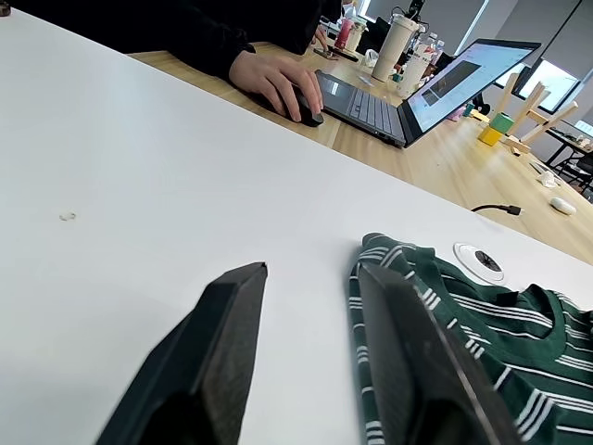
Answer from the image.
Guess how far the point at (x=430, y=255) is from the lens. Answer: That's 8.8 inches.
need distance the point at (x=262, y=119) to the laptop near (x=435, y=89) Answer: Close to 18.4 inches.
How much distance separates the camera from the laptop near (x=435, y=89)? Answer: Its depth is about 24.5 inches.
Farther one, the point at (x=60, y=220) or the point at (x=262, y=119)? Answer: Farther: the point at (x=262, y=119)
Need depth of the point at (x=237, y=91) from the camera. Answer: The camera is 17.9 inches from the point at (x=237, y=91).
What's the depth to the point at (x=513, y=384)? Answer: Estimated at 6.4 inches.
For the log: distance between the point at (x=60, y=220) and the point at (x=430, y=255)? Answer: Best guess: 9.7 inches.
